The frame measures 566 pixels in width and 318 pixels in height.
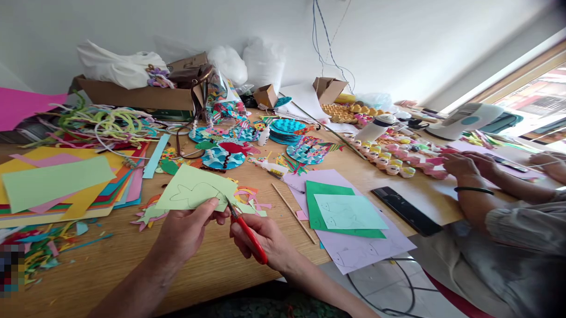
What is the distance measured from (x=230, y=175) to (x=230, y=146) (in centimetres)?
11.0

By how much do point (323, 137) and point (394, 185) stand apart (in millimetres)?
366

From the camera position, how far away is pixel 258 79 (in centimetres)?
85.9

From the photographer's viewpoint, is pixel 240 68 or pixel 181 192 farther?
pixel 240 68

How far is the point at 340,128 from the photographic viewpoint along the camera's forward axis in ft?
2.924

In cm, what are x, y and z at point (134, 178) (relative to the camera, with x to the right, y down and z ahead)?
(-36.9, 6.6, 29.9)

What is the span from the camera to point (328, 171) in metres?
0.548

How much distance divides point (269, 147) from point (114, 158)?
0.476 metres

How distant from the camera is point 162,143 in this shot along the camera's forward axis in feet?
1.330

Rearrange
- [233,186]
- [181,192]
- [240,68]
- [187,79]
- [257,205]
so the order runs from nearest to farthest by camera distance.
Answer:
1. [181,192]
2. [233,186]
3. [257,205]
4. [187,79]
5. [240,68]

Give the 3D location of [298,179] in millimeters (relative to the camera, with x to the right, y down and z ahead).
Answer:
(43, 82, 463)

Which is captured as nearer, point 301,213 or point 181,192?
point 181,192

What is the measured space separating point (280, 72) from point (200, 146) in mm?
852

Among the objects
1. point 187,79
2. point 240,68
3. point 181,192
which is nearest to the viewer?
point 181,192

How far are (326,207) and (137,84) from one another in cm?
70.6

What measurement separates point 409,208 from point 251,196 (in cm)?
45.5

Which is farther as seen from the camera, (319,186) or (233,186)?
(319,186)

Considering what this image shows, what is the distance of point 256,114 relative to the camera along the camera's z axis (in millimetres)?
797

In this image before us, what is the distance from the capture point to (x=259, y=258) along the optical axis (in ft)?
0.586

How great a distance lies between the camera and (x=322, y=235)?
34.5 cm

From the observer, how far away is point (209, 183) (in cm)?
18.9

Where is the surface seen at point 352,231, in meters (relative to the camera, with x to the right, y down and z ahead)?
(0.153, 0.220, 0.373)

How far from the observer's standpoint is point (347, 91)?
1.426 m
